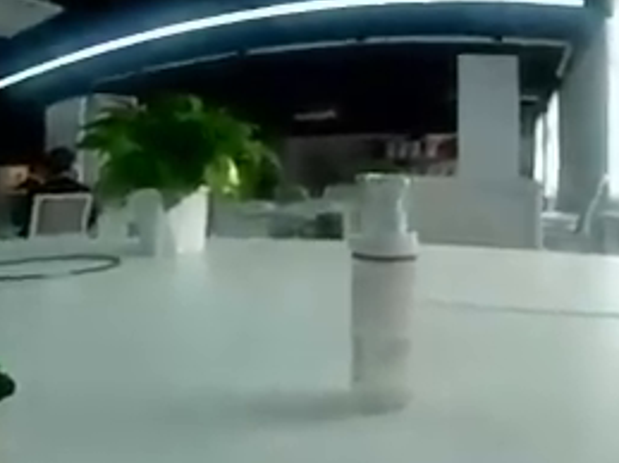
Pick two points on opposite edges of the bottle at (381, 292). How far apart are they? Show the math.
Real size ≈ 3.0 cm
Edges: (352, 292), (412, 292)
Apparent size = 412 - 352 = 60 px
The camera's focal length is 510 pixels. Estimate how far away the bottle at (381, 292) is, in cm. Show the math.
Distance = focal length * real size / apparent size = 510 * 3.0 / 60 = 25.5 cm
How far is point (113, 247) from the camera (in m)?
1.078
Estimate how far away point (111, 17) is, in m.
3.337
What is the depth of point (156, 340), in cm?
38.5
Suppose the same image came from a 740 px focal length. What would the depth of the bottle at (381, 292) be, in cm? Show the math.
Distance = focal length * real size / apparent size = 740 * 3.0 / 60 = 37.0 cm
